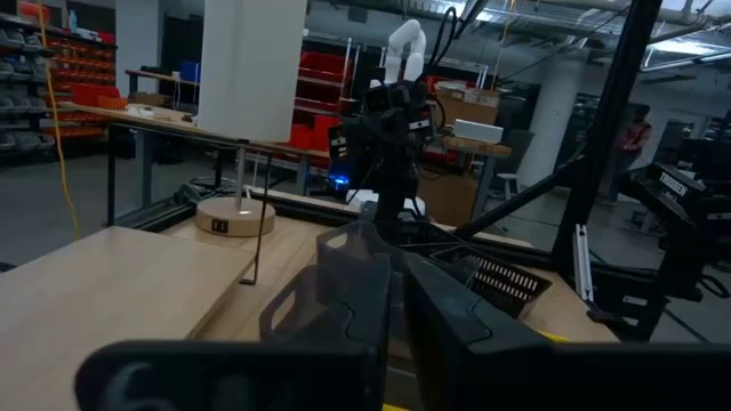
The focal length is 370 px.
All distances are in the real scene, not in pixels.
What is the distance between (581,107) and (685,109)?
1.278 metres

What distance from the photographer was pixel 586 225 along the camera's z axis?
747mm

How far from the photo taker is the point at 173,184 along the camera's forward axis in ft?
10.390

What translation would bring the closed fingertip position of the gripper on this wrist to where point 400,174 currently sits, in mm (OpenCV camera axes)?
(52, -87, 618)

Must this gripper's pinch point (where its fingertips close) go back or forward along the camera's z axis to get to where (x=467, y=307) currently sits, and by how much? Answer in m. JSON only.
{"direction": "back", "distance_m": 0.038}

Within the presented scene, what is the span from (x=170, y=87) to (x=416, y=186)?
4.135m

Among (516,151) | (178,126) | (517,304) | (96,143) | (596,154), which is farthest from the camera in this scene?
(96,143)

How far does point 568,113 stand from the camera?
4527 mm

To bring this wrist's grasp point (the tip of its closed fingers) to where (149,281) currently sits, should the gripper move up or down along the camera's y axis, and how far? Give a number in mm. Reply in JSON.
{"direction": "down", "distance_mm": 60}

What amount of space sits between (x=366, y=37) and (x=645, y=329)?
4.501 meters

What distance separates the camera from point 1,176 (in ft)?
10.201

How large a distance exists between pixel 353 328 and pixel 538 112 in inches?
205.49

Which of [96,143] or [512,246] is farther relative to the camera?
[96,143]

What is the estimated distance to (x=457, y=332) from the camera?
64mm

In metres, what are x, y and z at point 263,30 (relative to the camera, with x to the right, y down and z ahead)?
(-0.167, -0.284, 0.584)

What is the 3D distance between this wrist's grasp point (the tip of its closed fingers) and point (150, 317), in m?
0.331

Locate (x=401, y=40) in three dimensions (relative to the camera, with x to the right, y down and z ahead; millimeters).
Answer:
(213, -1084, 2374)

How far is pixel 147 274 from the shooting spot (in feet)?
1.353

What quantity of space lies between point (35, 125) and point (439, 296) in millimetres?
4769

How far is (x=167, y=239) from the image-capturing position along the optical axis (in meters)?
0.498

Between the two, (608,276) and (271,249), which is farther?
(608,276)

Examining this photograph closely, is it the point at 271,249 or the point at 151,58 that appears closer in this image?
the point at 271,249

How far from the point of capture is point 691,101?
179.80 inches

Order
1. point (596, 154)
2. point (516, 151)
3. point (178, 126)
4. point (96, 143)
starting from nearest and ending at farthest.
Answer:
point (596, 154) < point (178, 126) < point (516, 151) < point (96, 143)

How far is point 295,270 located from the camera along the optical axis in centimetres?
56.4

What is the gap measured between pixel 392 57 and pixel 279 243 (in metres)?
2.159

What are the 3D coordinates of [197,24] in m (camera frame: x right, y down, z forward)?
(-1.973, -2.121, 4.217)
